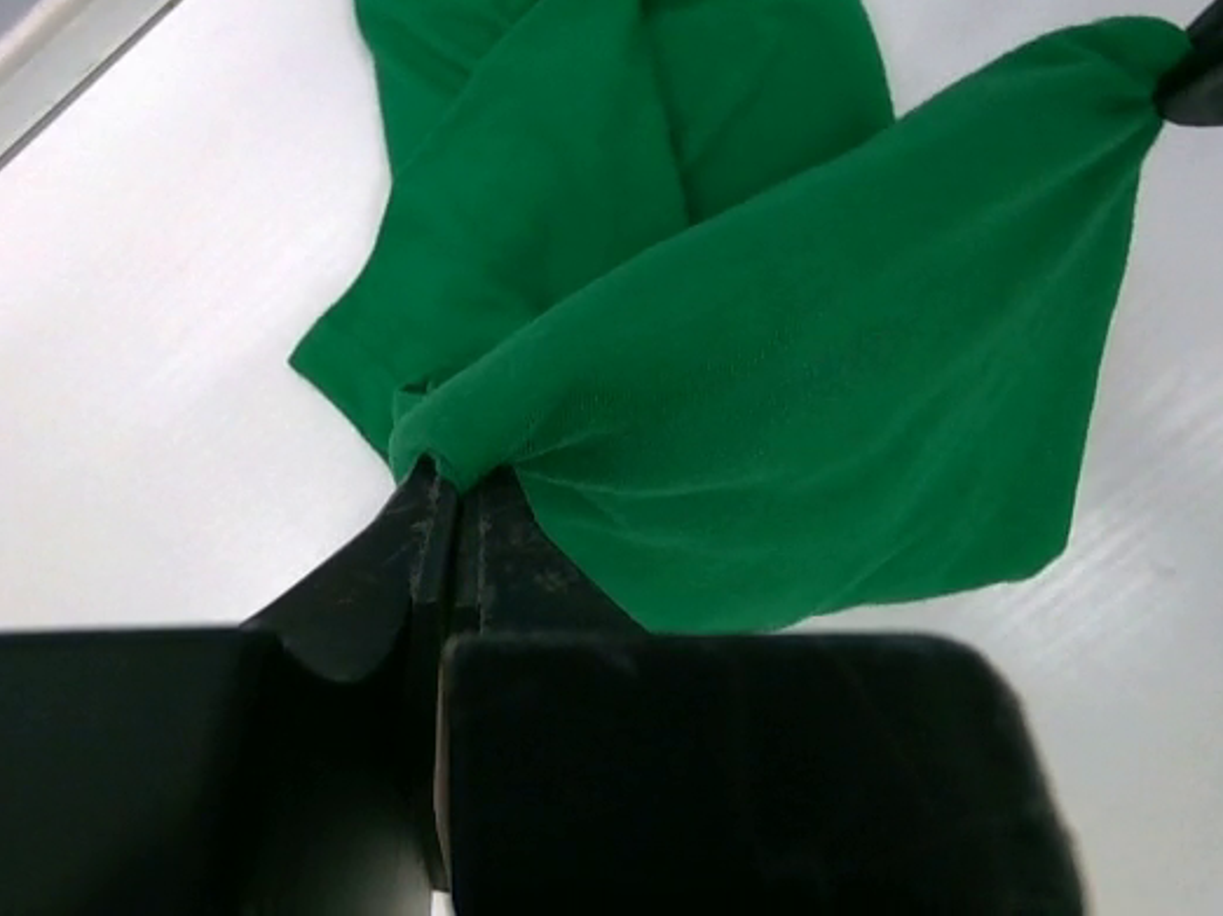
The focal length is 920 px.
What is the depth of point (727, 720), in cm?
3.2
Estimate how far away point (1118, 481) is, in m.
0.272
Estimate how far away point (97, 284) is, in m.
0.317
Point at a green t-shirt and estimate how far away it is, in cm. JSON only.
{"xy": [769, 331], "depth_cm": 15.0}
